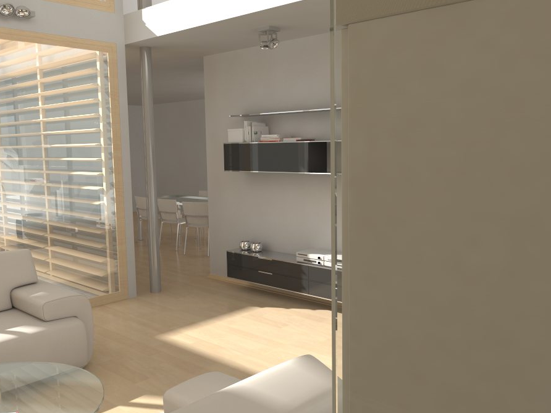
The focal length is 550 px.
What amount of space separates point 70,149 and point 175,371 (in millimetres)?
2582

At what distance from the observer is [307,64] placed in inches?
217

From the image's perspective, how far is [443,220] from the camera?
0.34 m

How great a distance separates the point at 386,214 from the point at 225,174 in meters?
6.17

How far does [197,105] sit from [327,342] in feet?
29.7

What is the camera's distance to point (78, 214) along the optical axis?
547 cm

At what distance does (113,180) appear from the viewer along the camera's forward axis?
5.74 meters

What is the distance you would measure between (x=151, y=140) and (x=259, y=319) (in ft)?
7.55

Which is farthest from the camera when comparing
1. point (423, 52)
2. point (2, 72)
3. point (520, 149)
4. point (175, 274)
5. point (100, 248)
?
point (175, 274)

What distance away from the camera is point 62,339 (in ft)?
12.4

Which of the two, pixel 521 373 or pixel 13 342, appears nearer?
pixel 521 373

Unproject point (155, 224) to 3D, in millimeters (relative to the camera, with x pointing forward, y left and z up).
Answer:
(6084, 1326, -199)

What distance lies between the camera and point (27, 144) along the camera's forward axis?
16.6 ft

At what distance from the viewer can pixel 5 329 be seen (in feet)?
12.0

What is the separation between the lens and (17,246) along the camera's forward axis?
5056 mm

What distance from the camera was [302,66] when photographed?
5.55 meters

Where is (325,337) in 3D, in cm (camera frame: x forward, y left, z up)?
(462, -42, -111)

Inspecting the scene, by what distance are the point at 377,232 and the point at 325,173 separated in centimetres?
476

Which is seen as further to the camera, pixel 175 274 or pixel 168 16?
pixel 175 274

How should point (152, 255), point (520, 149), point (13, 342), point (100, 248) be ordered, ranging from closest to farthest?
point (520, 149)
point (13, 342)
point (100, 248)
point (152, 255)

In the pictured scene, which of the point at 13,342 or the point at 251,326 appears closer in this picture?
the point at 13,342

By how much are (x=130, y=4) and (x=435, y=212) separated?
966cm

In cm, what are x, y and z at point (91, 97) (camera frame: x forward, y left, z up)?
(550, 184, 110)
